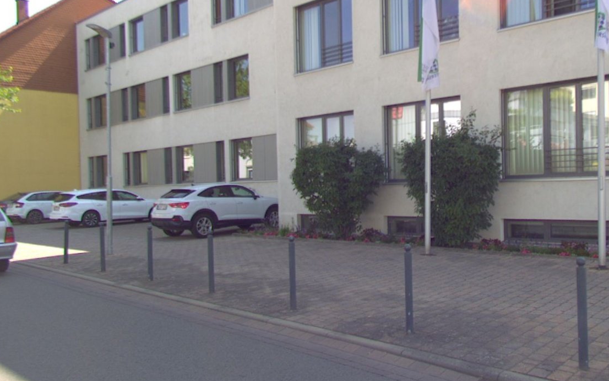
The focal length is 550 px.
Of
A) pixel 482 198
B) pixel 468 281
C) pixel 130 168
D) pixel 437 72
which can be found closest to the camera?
pixel 468 281

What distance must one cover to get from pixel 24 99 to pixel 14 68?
166cm

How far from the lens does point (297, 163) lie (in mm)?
13506

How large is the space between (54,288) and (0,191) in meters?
25.1

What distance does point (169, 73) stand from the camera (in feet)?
87.5

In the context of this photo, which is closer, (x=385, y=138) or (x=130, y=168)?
(x=385, y=138)

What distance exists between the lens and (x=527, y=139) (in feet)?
38.7

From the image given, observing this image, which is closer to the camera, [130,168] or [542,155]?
[542,155]

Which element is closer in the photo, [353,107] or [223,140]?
[353,107]

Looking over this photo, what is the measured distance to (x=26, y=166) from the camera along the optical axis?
3244 cm

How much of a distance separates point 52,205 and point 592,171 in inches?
788

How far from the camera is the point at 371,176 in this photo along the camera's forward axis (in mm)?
12826

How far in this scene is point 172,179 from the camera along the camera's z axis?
27.6 m

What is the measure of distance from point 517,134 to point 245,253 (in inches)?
263

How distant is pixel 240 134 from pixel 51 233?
774 centimetres

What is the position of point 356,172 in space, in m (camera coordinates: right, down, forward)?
(1.42, -0.46, 14.74)

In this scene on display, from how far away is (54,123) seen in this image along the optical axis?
33.4m

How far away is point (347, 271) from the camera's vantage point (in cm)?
941

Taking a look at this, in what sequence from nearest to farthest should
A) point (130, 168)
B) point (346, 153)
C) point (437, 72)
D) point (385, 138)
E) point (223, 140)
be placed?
point (437, 72) < point (346, 153) < point (385, 138) < point (223, 140) < point (130, 168)

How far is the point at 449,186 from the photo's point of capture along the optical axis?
10702mm

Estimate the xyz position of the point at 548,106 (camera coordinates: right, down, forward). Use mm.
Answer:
(5118, -1718, 11011)

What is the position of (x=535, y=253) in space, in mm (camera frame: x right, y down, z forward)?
(4222, 1130, 9610)

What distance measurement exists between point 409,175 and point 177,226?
24.2ft
